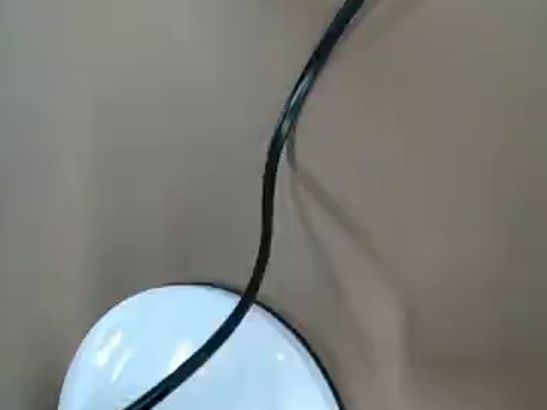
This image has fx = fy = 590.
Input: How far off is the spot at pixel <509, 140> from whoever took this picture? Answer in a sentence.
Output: The distance from the camera to the spot at pixel <509, 140> is 19.0 cm.
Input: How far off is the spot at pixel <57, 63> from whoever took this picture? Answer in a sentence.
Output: The distance from the camera to the spot at pixel <57, 63> is 29.4 cm.
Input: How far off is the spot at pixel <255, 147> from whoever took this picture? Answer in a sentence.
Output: The distance from the camera to the spot at pixel <255, 147> is 23.4 cm.
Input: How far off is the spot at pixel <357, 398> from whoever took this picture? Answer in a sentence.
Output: The distance from the camera to the spot at pixel <357, 398> is 20.3 cm.
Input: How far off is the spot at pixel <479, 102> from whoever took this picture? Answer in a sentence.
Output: The distance from the camera to the spot at pixel <479, 102> is 19.6 cm.
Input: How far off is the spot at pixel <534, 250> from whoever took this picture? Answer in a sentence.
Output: The distance from the camera to the spot at pixel <534, 250> is 18.3 cm.
